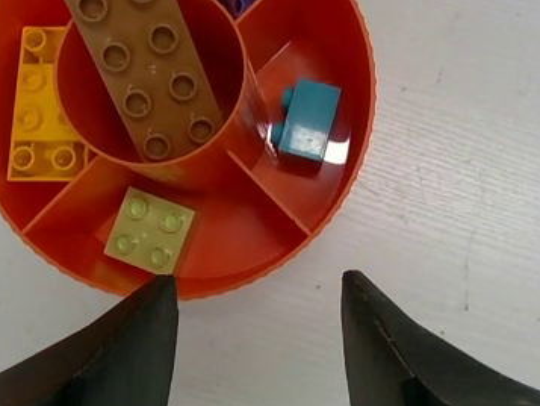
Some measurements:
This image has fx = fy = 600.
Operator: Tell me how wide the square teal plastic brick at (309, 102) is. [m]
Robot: 0.020 m.
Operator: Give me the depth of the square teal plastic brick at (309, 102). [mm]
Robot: 244 mm.
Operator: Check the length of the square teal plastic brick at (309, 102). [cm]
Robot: 3.1 cm.
